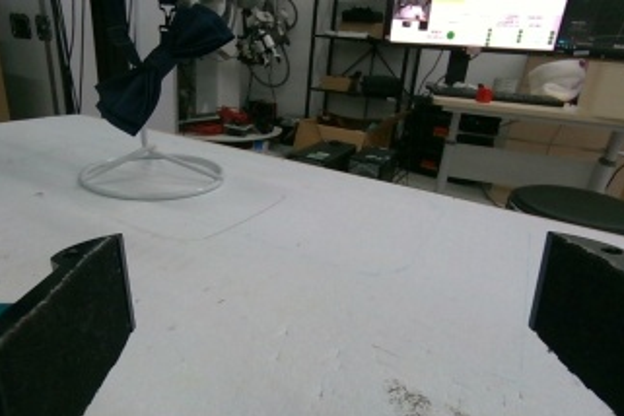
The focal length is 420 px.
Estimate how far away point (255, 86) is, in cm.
337.4
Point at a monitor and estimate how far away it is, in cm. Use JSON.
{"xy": [504, 24], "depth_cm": 148.4}
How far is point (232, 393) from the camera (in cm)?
17.5
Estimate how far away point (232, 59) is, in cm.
307.3
